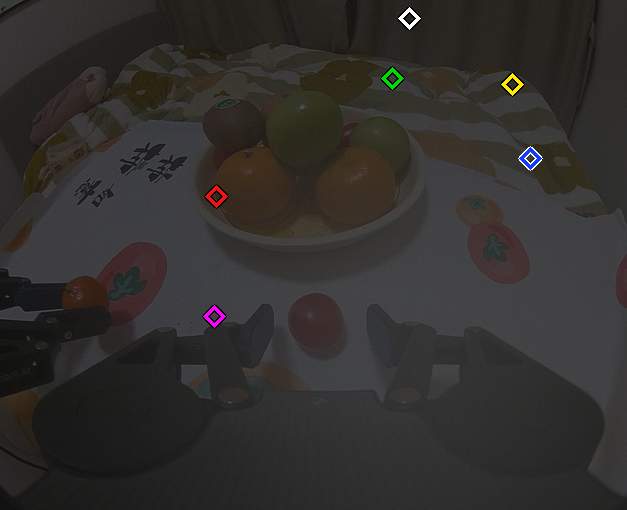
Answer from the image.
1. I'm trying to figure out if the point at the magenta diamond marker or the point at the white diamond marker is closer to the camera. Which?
The point at the magenta diamond marker
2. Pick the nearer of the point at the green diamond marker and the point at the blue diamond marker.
The point at the blue diamond marker
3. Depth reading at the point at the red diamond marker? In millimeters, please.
Roughly 218mm
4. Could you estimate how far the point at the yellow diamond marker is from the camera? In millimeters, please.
Roughly 688mm
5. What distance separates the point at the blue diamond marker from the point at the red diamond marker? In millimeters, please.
Roughly 720mm
